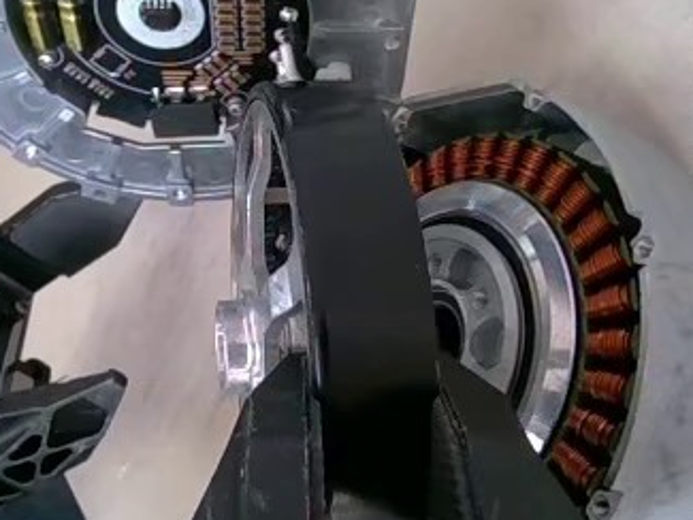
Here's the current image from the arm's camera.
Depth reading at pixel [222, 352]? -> 125 mm
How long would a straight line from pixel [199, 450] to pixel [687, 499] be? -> 157 mm
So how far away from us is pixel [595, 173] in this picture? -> 129 mm
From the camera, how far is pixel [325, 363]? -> 83 mm
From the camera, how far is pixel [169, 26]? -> 142 mm
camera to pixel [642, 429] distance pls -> 118 mm
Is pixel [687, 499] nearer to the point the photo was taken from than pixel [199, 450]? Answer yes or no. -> Yes
